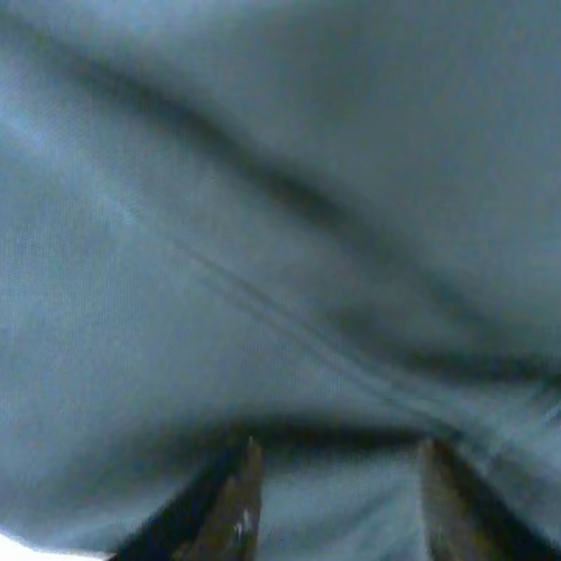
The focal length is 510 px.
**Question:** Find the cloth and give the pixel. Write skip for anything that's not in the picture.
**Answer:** (342, 203)

